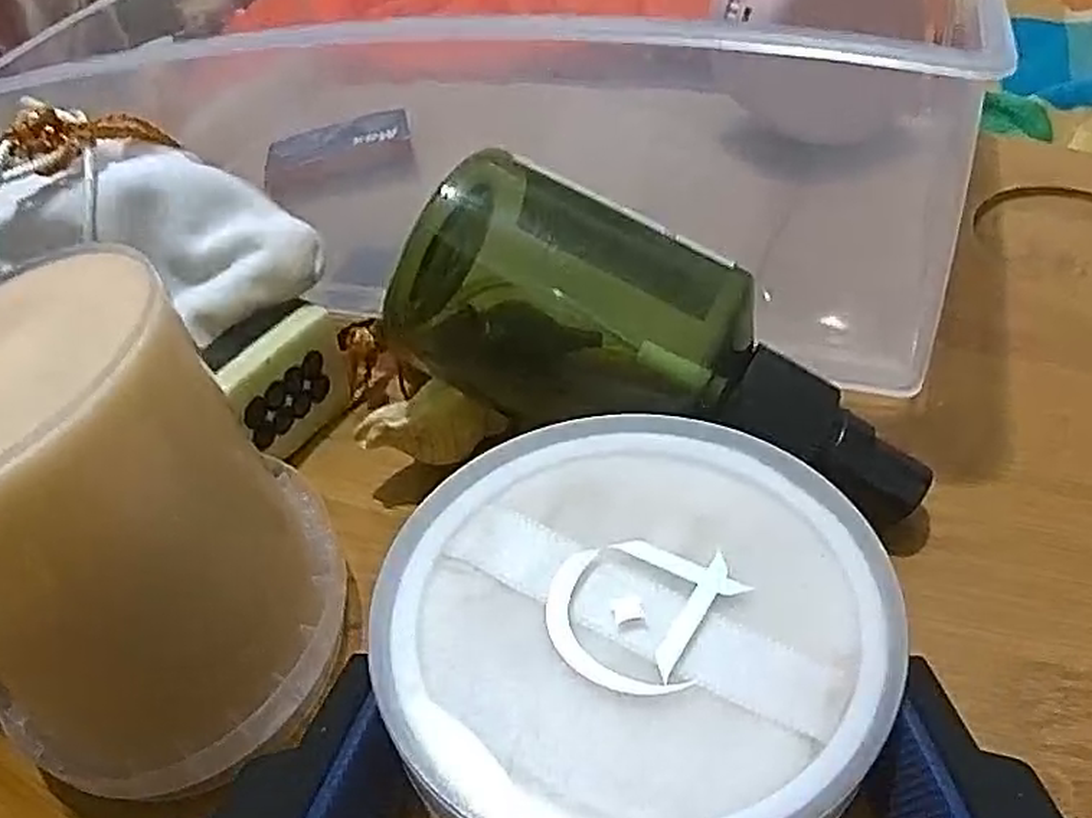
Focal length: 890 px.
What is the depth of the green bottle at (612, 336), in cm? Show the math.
Physical span ≈ 9.5 cm
Edge pixels: (410, 237), (925, 489)
Span in pixels = √((925 - 410)² + (489 - 237)²) = 573 px
Distance from the camera = focal length × physical span / span in pixels = 890 × 9.5 / 573 = 14.8 cm
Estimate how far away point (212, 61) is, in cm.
15.7
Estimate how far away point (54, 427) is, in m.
0.086
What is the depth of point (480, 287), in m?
0.135
